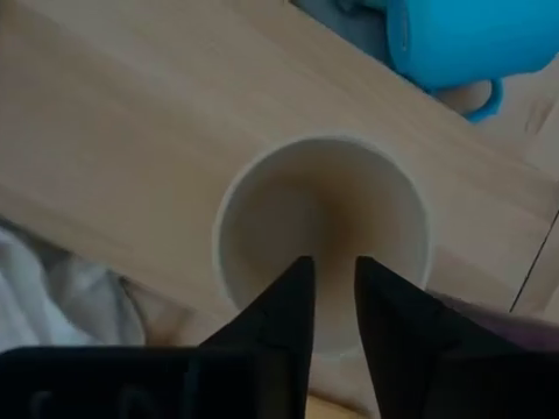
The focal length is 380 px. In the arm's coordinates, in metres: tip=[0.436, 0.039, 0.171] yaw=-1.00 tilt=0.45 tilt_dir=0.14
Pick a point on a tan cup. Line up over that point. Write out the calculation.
Tan cup: pixel (325, 238)
Going straight down, the gripper lands at: (281, 255)
Offset right in the picture: about 0.018 m
Offset up in the picture: about 0.012 m
Picture right, in the arm's axes = (cos(yaw), sin(yaw)) = (cos(-1.00), sin(-1.00)) = (0.540, -0.841)
Picture up, in the arm's axes = (-sin(yaw), cos(yaw)) = (0.841, 0.540)
Move = offset right * picture right + offset up * picture up = 0.018 * (0.540, -0.841) + 0.012 * (0.841, 0.540) = (0.020, -0.009) m
Target = tip + move = (0.436, 0.039) + (0.020, -0.009) = (0.456, 0.030) m
Length of the move = sqrt(0.020^2 + (-0.009)^2) = 0.022 m
Already lined up (within 0.02 m)? 0.022 >= 0.02, so no
